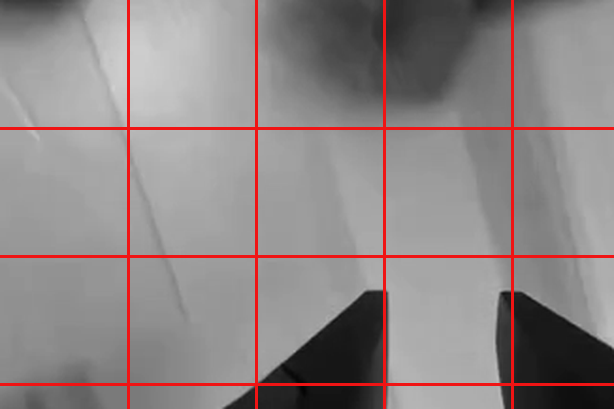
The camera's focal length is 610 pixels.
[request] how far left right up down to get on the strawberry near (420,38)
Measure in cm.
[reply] The move is 0.3 cm left and 4.4 cm up.
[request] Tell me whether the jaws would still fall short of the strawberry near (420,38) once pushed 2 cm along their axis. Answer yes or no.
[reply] yes
